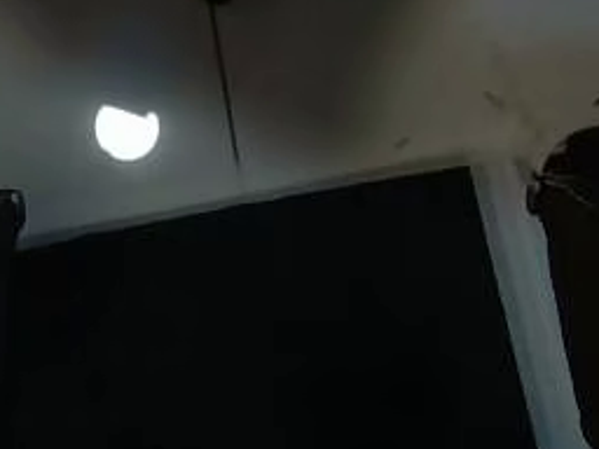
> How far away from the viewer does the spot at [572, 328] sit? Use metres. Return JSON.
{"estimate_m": 0.110}
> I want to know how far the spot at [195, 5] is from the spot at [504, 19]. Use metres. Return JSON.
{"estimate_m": 0.271}
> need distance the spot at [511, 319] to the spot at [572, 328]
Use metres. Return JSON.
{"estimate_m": 0.662}
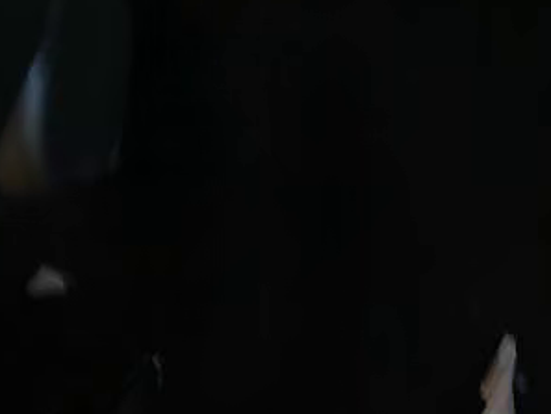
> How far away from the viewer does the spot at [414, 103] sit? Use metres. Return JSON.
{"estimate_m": 0.564}
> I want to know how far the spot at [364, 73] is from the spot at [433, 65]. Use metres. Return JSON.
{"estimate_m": 0.052}
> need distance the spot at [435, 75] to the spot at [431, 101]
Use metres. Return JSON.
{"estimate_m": 0.019}
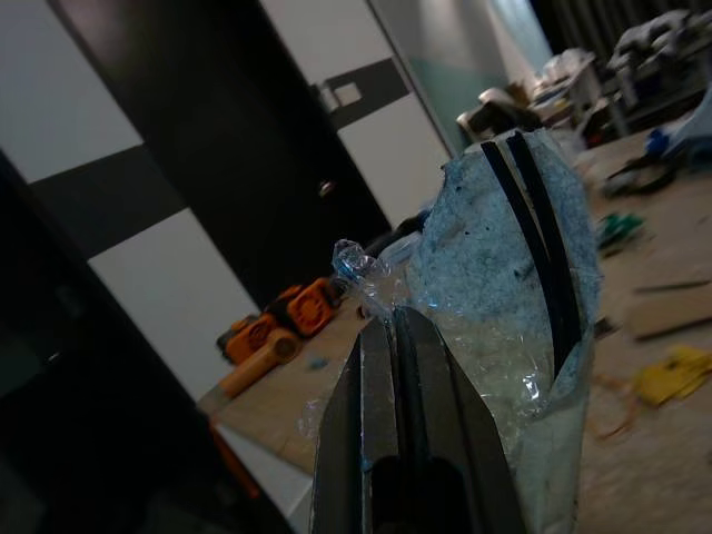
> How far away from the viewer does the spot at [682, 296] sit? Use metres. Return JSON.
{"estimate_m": 0.362}
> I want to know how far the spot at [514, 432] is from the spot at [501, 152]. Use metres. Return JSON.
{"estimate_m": 0.071}
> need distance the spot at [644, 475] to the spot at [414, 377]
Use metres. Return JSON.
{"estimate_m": 0.243}
